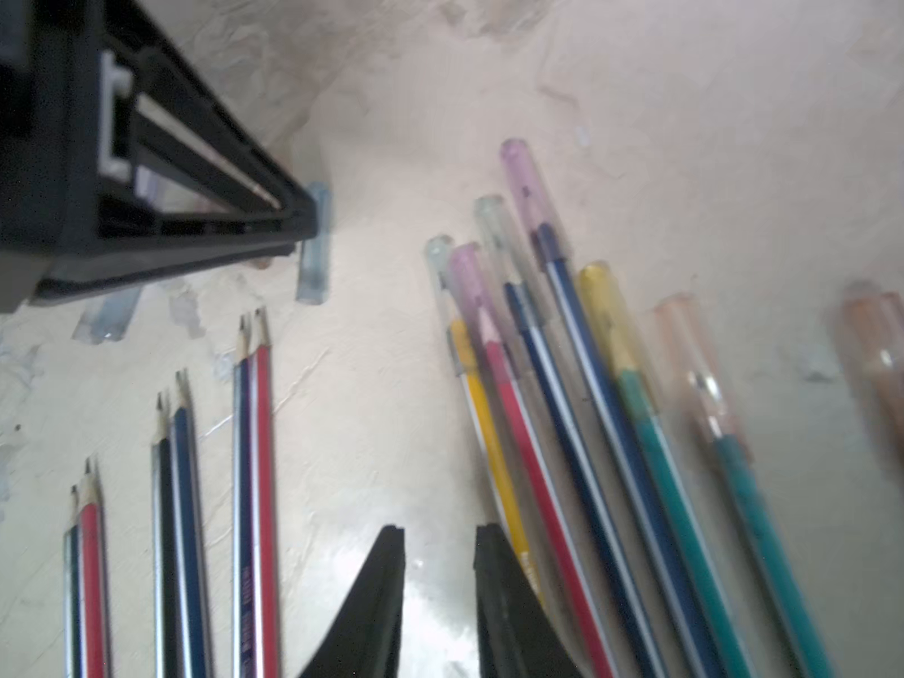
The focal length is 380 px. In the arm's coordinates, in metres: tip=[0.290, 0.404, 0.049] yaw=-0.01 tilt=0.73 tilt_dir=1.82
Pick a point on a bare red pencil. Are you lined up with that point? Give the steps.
Bare red pencil: pixel (263, 492)
Going straight down, the gripper lands at: (465, 525)
Gap right in the image ≈ -0.075 m
Gap up in the image ≈ 0.006 m
Image right, in the arm's axes = (cos(yaw), sin(yaw)) = (cos(-0.01), sin(-0.01)) = (1.000, -0.010)
Image up, in the arm's axes = (-sin(yaw), cos(yaw)) = (0.010, 1.000)
Move = gap right · image right + gap up · image up = -0.075 · (1.000, -0.010) + 0.006 · (0.010, 1.000) = (-0.075, 0.007) m
Goal = tip + move = (0.290, 0.404) + (-0.075, 0.007) = (0.215, 0.411) m
Length of the move = √((-0.075)² + 0.007²) = 0.075 m
Lined up (within 0.02 m)? 0.075 ≥ 0.02, so no
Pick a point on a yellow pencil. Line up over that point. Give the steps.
Yellow pencil: pixel (440, 243)
Going straight down, the gripper lands at: (465, 525)
Gap right in the image ≈ -0.007 m
Gap up in the image ≈ 0.091 m
Image right, in the arm's axes = (cos(yaw), sin(yaw)) = (cos(-0.01), sin(-0.01)) = (1.000, -0.010)
Image up, in the arm's axes = (-sin(yaw), cos(yaw)) = (0.010, 1.000)
Move = gap right · image right + gap up · image up = -0.007 · (1.000, -0.010) + 0.091 · (0.010, 1.000) = (-0.006, 0.091) m
Goal = tip + move = (0.290, 0.404) + (-0.006, 0.091) = (0.284, 0.495) m
Length of the move = √((-0.006)² + 0.091²) = 0.091 m
Lined up before the move (within 0.02 m)? 0.091 ≥ 0.02, so no
